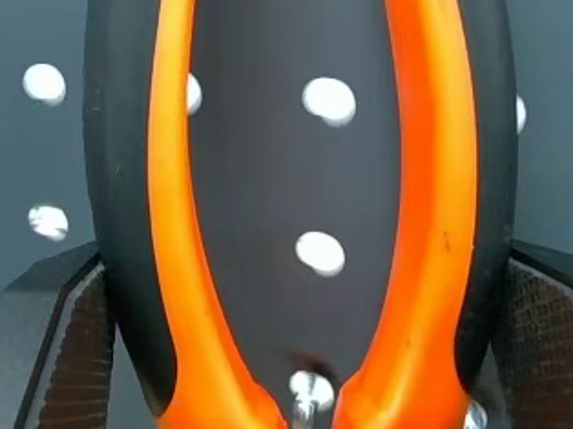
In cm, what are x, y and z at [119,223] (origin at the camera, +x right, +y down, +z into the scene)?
(-1.9, 0.1, 8.1)

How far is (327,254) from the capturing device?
0.117 metres

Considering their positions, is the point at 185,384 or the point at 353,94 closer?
the point at 185,384

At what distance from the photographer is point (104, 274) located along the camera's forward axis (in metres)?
0.085

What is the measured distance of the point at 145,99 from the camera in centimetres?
8.1

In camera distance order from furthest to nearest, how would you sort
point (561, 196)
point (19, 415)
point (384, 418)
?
point (561, 196)
point (384, 418)
point (19, 415)

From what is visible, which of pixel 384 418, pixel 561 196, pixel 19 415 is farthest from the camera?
pixel 561 196

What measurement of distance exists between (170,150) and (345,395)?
0.120 ft

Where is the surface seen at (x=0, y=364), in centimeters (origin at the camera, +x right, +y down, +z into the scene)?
(-2.7, 1.4, 6.7)

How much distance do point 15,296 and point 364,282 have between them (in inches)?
2.29

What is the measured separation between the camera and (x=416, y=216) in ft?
0.285

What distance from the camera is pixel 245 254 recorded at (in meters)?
0.119

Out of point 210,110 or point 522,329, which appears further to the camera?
point 210,110

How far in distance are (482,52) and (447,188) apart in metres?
0.016

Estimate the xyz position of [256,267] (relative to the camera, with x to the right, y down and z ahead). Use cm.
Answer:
(-0.5, 0.9, 11.9)

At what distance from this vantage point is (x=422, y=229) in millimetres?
86

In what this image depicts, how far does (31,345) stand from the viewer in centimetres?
6.9

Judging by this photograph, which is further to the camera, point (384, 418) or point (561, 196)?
point (561, 196)

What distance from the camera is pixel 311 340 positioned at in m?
0.120

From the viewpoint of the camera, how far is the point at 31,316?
0.237ft

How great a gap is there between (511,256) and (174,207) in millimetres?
42

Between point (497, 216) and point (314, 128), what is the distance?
1.46 inches

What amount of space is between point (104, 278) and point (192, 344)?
0.54 inches
